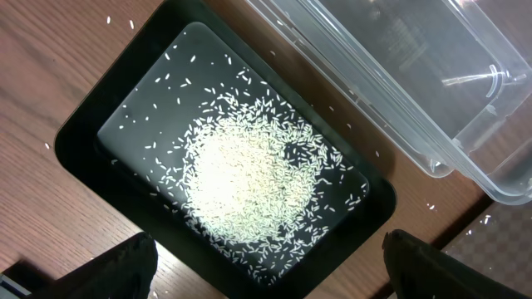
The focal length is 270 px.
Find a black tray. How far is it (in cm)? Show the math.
Pixel: (86, 156)
Opposite edges: (113, 65), (329, 273)
Size in pixels = sqrt((329 - 113)^2 + (273 - 65)^2) = 300 px
Physical size ≈ 27.9 cm
Distance = focal length * physical size / size in pixels = 270 * 27.9 / 300 = 25.1 cm
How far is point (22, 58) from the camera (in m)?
0.258
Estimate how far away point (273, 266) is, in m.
0.299
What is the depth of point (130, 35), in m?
0.255
